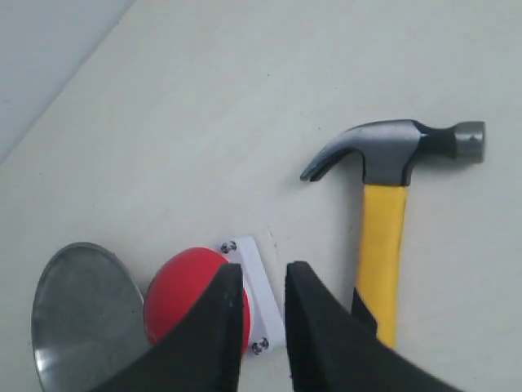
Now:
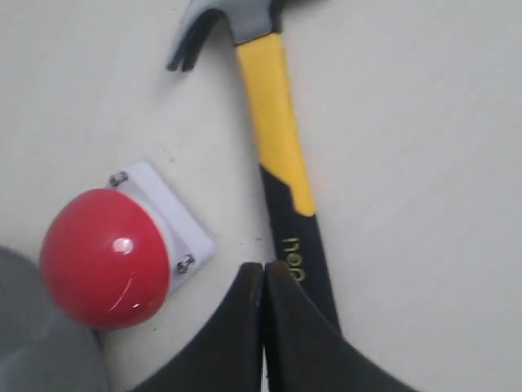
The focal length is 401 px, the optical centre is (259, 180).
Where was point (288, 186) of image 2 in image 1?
[375, 319]
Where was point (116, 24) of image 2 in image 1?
[267, 123]
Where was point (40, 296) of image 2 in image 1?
[125, 309]
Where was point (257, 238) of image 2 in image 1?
hidden
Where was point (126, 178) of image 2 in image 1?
[235, 248]
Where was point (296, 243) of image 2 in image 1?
hidden
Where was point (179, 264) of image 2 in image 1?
[255, 344]
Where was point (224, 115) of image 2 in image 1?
[333, 228]
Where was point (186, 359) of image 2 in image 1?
on the gripper
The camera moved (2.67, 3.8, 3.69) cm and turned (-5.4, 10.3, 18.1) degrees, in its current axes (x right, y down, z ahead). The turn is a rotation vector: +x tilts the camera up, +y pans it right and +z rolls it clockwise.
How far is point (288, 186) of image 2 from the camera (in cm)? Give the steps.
In image 1: (375, 319)
Lens distortion: small
Corrected for the turn = (375, 319) rotated by (5.4, -10.3, -18.1) degrees = (328, 245)
Shift in y = 245 − 186 = 59 px
Pixels from centre = 245 − 180 = 65 px
Depth = (focal length × move down − pixels from centre × move ahead) / shift = (401 × 3.8 − 65 × 3.69) / 59 = (1523.8 − 239.85) / 59 = 1283.95 / 59 = 21.8 cm
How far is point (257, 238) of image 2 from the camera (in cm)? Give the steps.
In image 1: hidden, so can't triangulate
Depth by eye ≈ 26.6 cm
